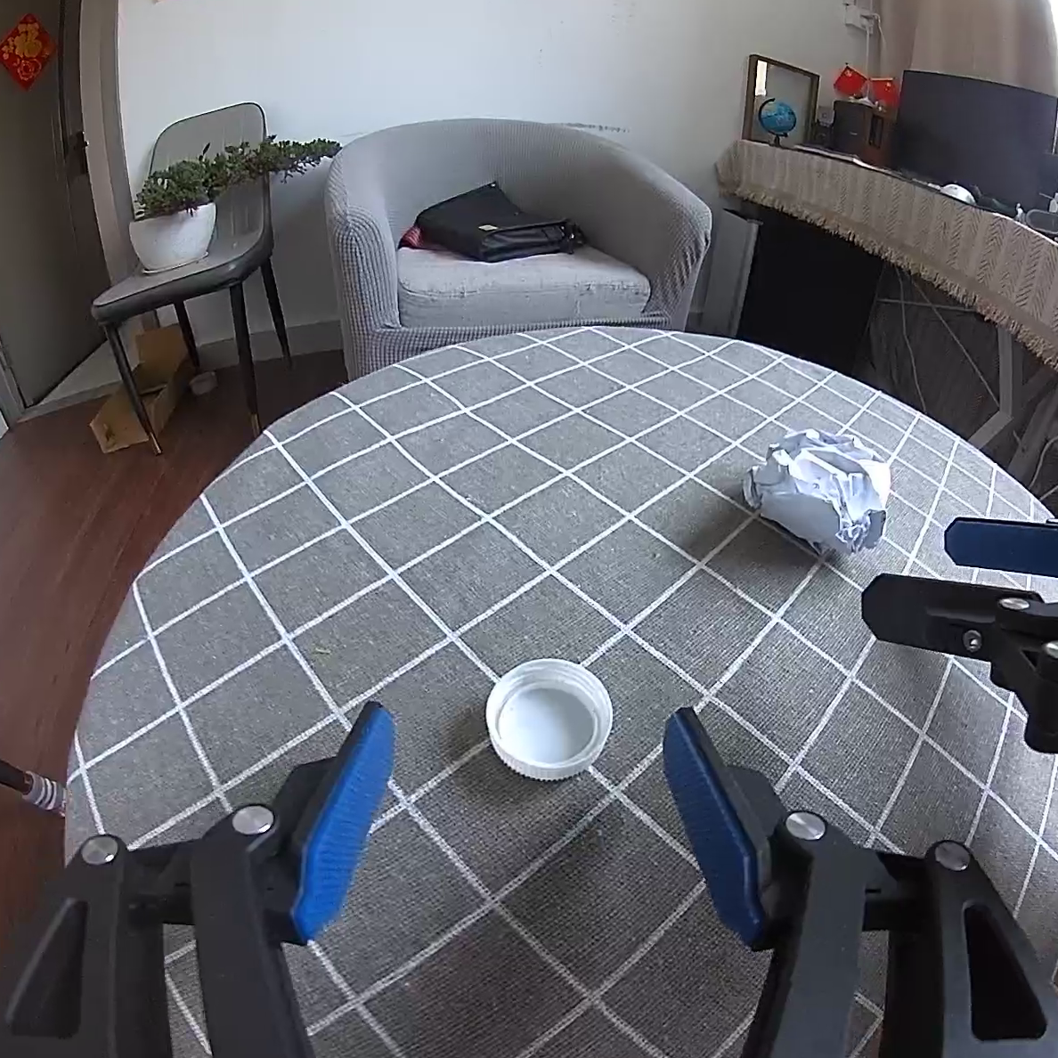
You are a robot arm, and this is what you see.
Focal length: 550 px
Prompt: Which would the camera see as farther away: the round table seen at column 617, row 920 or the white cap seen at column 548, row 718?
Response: The white cap

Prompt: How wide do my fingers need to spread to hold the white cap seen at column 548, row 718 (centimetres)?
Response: 3 cm

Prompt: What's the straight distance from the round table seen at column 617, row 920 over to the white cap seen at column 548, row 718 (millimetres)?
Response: 57 mm

